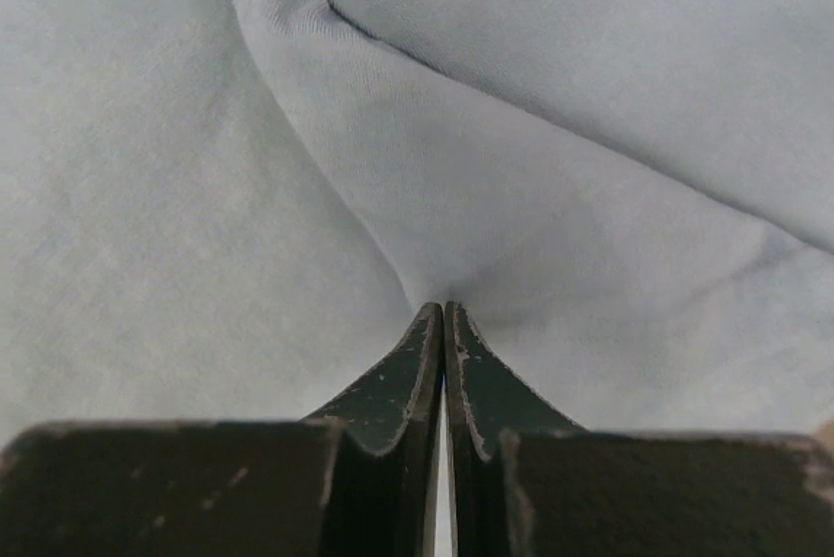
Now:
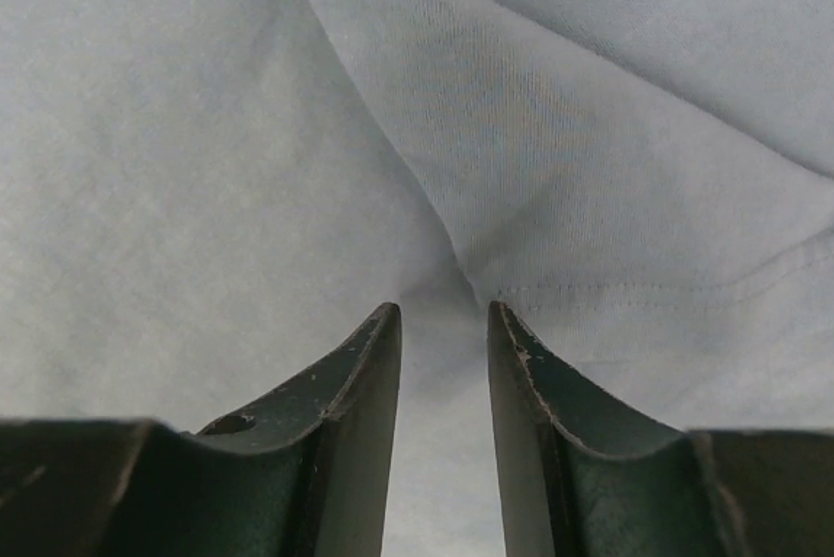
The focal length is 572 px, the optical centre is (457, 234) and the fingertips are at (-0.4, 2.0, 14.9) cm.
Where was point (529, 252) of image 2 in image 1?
[474, 293]
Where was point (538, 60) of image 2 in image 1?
[472, 120]
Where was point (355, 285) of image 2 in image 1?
[312, 329]
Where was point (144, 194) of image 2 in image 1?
[104, 248]
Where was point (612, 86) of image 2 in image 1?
[545, 138]
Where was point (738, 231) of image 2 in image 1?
[673, 265]
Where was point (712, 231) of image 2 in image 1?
[643, 270]
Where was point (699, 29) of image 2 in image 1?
[624, 84]
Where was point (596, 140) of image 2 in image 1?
[530, 189]
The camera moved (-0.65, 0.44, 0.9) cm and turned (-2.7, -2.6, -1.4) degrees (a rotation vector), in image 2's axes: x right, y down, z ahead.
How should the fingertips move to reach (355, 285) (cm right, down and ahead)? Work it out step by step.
Same point in image 1: (312, 329)
Lens distortion: small
With the camera's turn undone = (312, 329) rotated by (2.7, 2.6, 1.4) degrees = (338, 297)
Shift in x = 338 - 355 = -17 px
Pixels from centre = 338 - 457 = -119 px
Depth = (focal length * move right - pixels from centre * move ahead) / shift = (572 * (-0.65) - (-119) * 0.9) / (-17) = (-371.8 - (-107.1)) / (-17) = -264.7 / (-17) = 15.6 cm
Right of the camera = (x - centre x) * depth / focal length = (355 - 457) * 15.6 / 572 = -2.8 cm
Down from the camera = (y - centre y) * depth / focal length = (285 - 234) * 15.6 / 572 = 1.4 cm
Offset = (right, down, depth) - fingertips = (-2.8, 1.4, 15.6) - (-0.4, 2.0, 14.9) = (-2.4, -0.6, 0.7) cm
Would closing now pinch that exact spot? maybe
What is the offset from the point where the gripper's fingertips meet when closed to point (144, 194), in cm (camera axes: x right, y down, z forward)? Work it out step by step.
Same point in image 1: (104, 248)
Lens distortion: small, but the parallax is too slight for a reliable depth
Depth by eye: about 13.1 cm
Right of the camera = (x - centre x) * depth / focal length = (144 - 457) * 13.1 / 572 = -7.2 cm
Down from the camera = (y - centre y) * depth / focal length = (194 - 234) * 13.1 / 572 = -0.9 cm
Offset = (right, down, depth) - fingertips = (-7.2, -0.9, 13.1) - (-0.4, 2.0, 14.9) = (-6.8, -2.9, -1.8) cm
Would closing now pinch that exact spot? no
